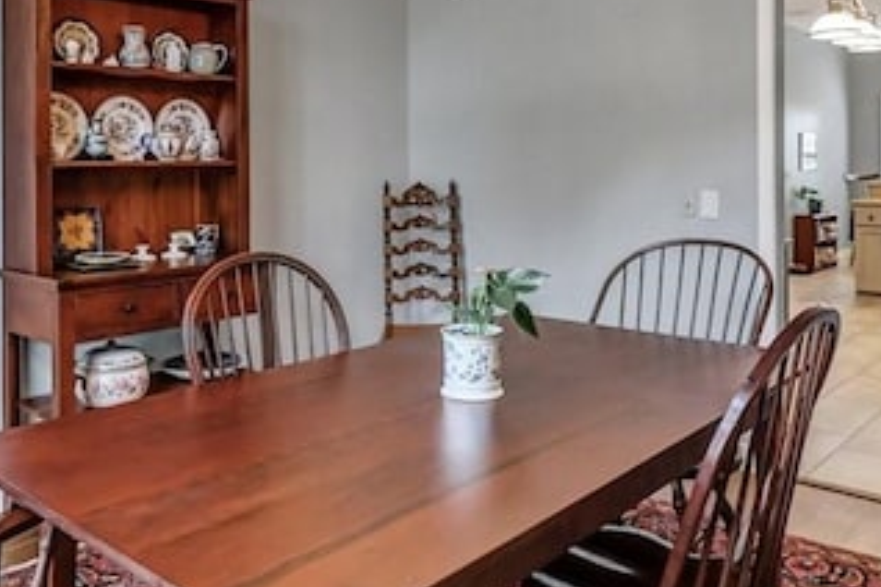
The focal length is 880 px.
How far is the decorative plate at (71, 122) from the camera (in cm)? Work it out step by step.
Endpoints: (67, 93), (69, 160)
Real size ~ 24.5 cm
Size in pixels = sqrt((69 - 67)**2 + (160 - 93)**2) = 67 px
Depth = focal length * real size / size in pixels = 880 * 24.5 / 67 = 321.8 cm
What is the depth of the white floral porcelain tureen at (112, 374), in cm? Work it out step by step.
Endpoints: (75, 374), (150, 374)
Real size ~ 26.0 cm
Size in pixels = 150 - 75 = 75 px
Depth = focal length * real size / size in pixels = 880 * 26.0 / 75 = 305.1 cm
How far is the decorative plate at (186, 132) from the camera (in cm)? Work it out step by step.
Endpoints: (151, 137), (214, 137)
Real size ~ 25.4 cm
Size in pixels = 214 - 151 = 63 px
Depth = focal length * real size / size in pixels = 880 * 25.4 / 63 = 354.8 cm
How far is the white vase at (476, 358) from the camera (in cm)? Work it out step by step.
Endpoints: (472, 323), (472, 402)
Real size ~ 17.2 cm
Size in pixels = 402 - 323 = 79 px
Depth = focal length * real size / size in pixels = 880 * 17.2 / 79 = 191.6 cm
